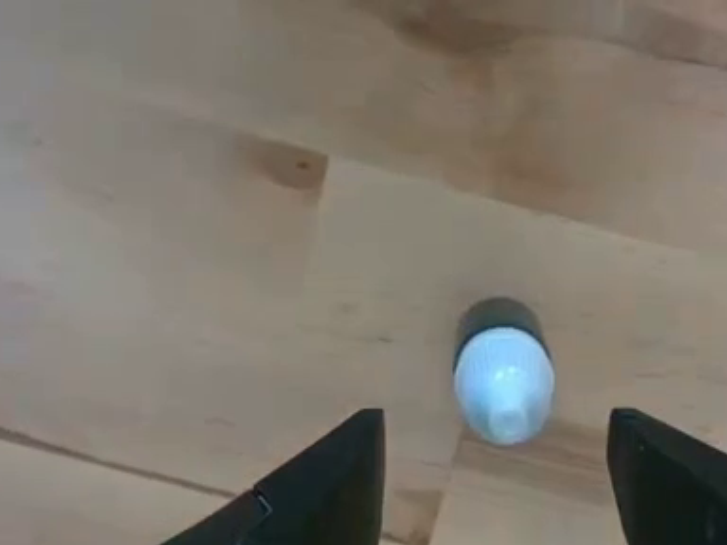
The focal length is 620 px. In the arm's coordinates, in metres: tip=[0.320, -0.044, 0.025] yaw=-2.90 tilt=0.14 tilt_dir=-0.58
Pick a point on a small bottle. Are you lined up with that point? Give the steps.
Small bottle: pixel (500, 371)
Spot straight below the gripper: (509, 444)
Error right in the picture ≈ -0.002 m
Error up in the picture ≈ 0.013 m
Picture right, in the arm's axes = (cos(yaw), sin(yaw)) = (cos(-2.90), sin(-2.90)) = (-0.971, -0.239)
Picture up, in the arm's axes = (-sin(yaw), cos(yaw)) = (0.239, -0.971)
Move = error right × picture right + error up × picture up = -0.002 × (-0.971, -0.239) + 0.013 × (0.239, -0.971) = (0.005, -0.012) m
New position = tip + move = (0.320, -0.044) + (0.005, -0.012) = (0.325, -0.056) m
Distance to move = √(0.005² + (-0.012)²) = 0.013 m
Lined up (within 0.02 m)? 0.013 < 0.02, so yes
